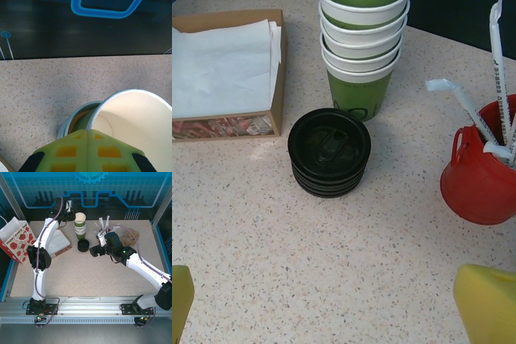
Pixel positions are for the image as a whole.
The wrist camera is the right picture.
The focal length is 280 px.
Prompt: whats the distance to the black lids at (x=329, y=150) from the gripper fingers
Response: About 0.236 m

